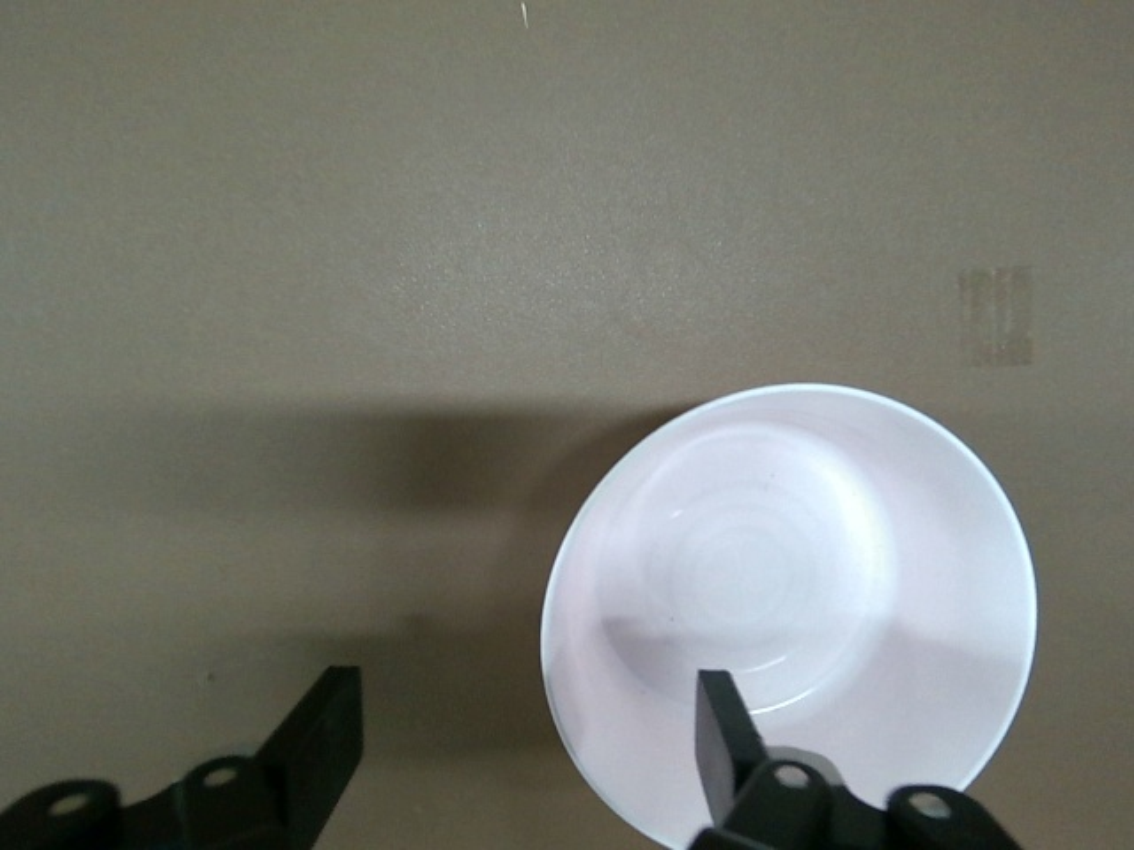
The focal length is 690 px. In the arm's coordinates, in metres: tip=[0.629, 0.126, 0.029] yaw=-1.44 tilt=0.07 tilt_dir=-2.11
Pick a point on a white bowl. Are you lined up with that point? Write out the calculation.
White bowl: at (801, 539)
Going straight down, the gripper lands at: (530, 626)
Offset right in the picture ≈ 0.081 m
Offset up in the picture ≈ 0.025 m
Picture right, in the arm's axes = (cos(yaw), sin(yaw)) = (cos(-1.44), sin(-1.44)) = (0.130, -0.991)
Picture up, in the arm's axes = (-sin(yaw), cos(yaw)) = (0.991, 0.130)
Move = offset right × picture right + offset up × picture up = 0.081 × (0.130, -0.991) + 0.025 × (0.991, 0.130) = (0.035, -0.077) m
New position = tip + move = (0.629, 0.126) + (0.035, -0.077) = (0.664, 0.049) m
Length of the move = √(0.035² + (-0.077)²) = 0.085 m
Lined up (within 0.02 m)? 0.085 ≥ 0.02, so no
